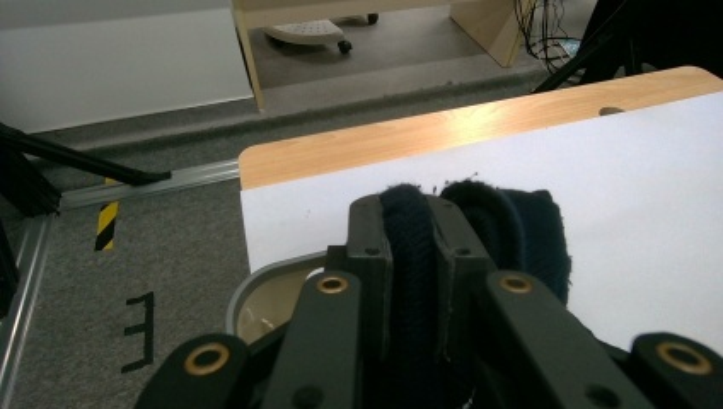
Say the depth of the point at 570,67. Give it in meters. Approx. 1.46 m.
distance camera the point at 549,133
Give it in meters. Approx. 0.49 m.
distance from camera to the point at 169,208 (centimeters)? Approx. 117 cm.
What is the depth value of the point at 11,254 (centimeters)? Approx. 97 cm.
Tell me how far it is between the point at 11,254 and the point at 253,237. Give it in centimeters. Approx. 102 cm.
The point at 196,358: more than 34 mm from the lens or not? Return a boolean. True
